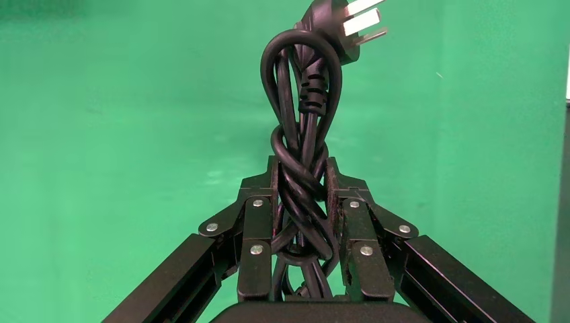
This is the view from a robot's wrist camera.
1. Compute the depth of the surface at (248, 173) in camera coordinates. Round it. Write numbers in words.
Twenty-eight centimetres.
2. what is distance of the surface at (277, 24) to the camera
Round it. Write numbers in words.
Twenty-seven centimetres.
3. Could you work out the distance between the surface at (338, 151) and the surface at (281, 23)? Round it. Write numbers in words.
Thirteen centimetres.
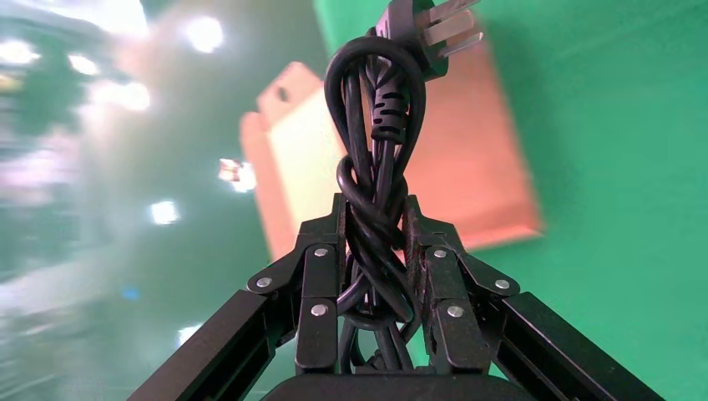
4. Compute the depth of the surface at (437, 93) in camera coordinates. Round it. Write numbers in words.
Forty-five centimetres.
